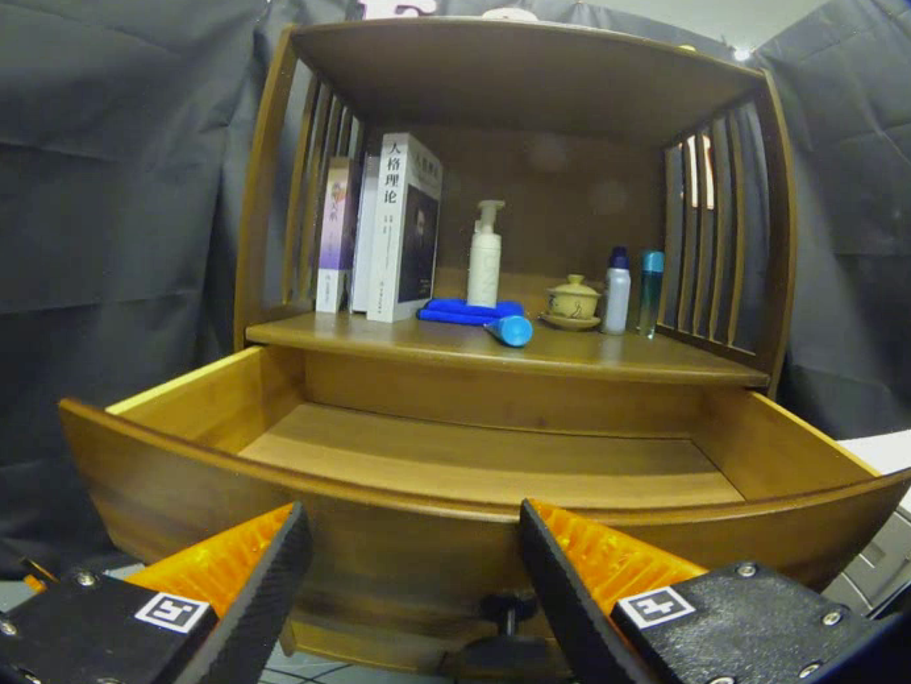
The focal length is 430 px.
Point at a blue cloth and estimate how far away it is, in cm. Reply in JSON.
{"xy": [446, 311], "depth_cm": 57.3}
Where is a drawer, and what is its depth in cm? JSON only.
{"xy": [412, 446], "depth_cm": 41.9}
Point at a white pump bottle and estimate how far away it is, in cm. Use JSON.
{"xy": [487, 245], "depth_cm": 59.2}
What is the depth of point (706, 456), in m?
0.380
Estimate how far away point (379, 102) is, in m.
0.582
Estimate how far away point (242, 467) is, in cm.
16.1
